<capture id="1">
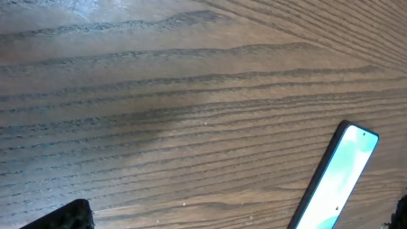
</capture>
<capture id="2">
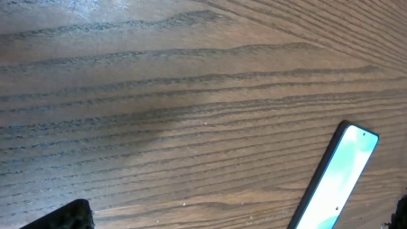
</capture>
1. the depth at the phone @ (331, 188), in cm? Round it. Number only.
28
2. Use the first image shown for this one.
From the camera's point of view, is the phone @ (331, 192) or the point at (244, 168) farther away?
phone @ (331, 192)
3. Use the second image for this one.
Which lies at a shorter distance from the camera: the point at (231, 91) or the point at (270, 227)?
point at (231, 91)
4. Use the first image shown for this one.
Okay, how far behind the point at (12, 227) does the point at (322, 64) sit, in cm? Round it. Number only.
7
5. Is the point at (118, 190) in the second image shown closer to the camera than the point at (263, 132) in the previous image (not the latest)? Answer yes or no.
Yes.
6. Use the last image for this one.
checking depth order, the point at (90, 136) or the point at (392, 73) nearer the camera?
point at (90, 136)
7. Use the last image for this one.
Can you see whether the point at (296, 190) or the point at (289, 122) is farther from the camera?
point at (296, 190)
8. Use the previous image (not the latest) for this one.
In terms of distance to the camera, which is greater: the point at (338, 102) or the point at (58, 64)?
point at (338, 102)
